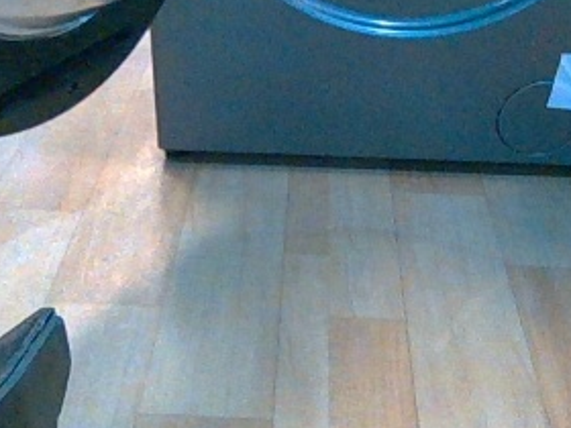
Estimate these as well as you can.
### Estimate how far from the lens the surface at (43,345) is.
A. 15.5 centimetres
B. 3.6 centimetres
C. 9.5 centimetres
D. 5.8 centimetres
C. 9.5 centimetres

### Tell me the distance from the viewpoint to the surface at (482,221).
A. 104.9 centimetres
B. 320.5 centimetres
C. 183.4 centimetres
A. 104.9 centimetres

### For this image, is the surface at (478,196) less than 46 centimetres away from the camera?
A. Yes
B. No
B. No

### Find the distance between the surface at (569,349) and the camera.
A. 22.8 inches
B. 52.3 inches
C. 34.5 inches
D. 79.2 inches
C. 34.5 inches

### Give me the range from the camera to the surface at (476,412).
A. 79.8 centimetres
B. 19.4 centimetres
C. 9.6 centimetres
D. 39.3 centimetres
A. 79.8 centimetres

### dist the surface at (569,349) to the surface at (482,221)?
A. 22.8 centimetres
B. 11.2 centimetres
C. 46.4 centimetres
A. 22.8 centimetres

